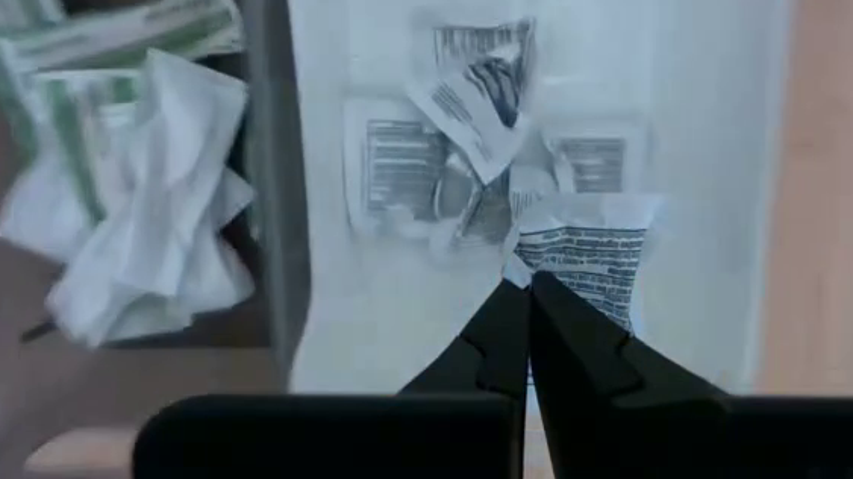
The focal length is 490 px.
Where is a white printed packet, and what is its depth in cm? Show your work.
Pixel: (597, 146)
Edge pixels: (553, 155), (647, 155)
Size in pixels = 647 - 553 = 94 px
Physical size: about 4.0 cm
Distance = focal length * physical size / size in pixels = 490 * 4.0 / 94 = 20.9 cm
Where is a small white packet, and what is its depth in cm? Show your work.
Pixel: (394, 146)
Edge pixels: (395, 100), (395, 232)
Size in pixels = 232 - 100 = 132 px
Physical size: about 5.5 cm
Distance = focal length * physical size / size in pixels = 490 * 5.5 / 132 = 20.4 cm
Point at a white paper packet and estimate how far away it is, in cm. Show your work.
Pixel: (468, 100)
Edge pixels: (462, 67), (502, 171)
Size in pixels = sqrt((502 - 462)^2 + (171 - 67)^2) = 111 px
Physical size: about 4.4 cm
Distance = focal length * physical size / size in pixels = 490 * 4.4 / 111 = 19.4 cm
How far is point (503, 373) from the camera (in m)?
0.062
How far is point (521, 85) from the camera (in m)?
0.194
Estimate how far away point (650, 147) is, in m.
0.205
